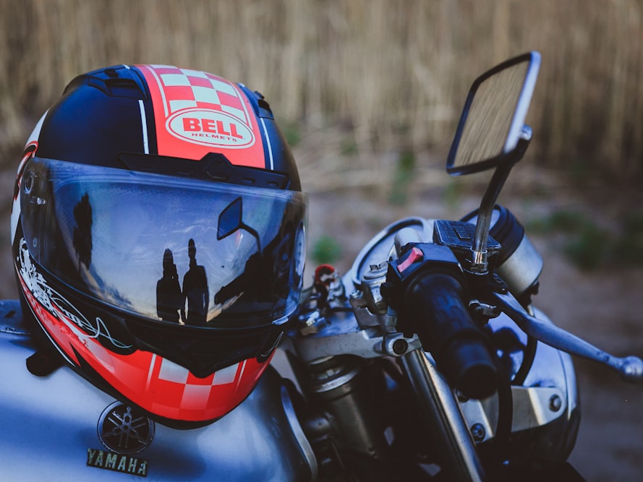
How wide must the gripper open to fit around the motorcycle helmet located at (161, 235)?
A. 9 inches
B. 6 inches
A.
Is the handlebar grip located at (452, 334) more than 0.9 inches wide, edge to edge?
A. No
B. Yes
B.
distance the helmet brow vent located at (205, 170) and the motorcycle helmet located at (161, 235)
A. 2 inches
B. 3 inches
B.
